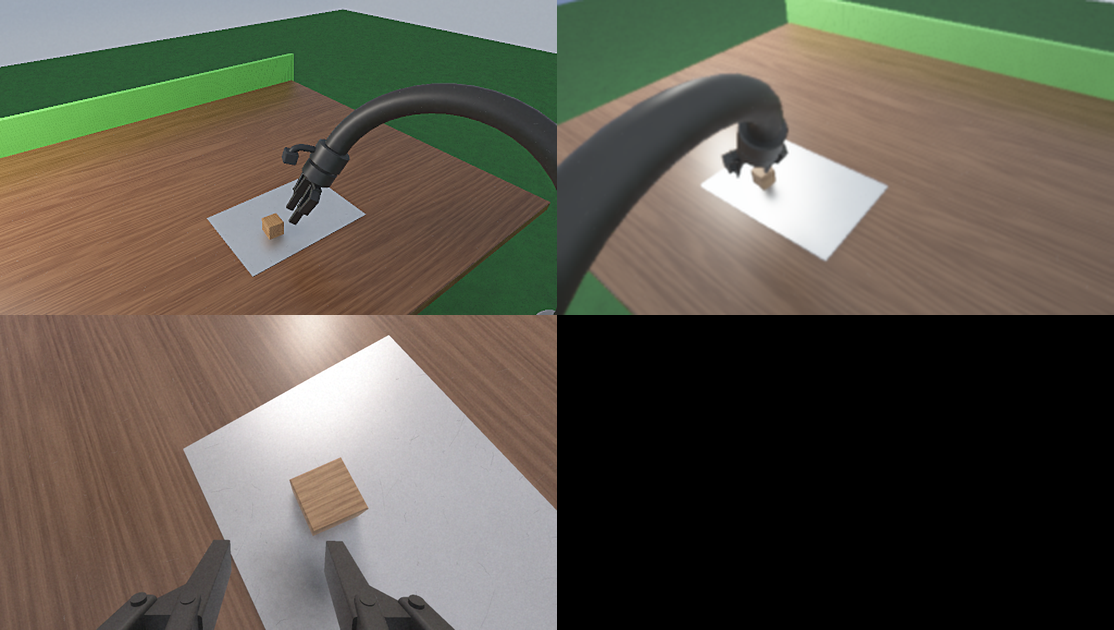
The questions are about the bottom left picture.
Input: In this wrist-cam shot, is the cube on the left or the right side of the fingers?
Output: Hmm, right.
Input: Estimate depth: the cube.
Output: The camera is 6.2 in from the cube.
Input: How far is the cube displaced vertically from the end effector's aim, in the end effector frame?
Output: Moving 0.6 in up aligns it.
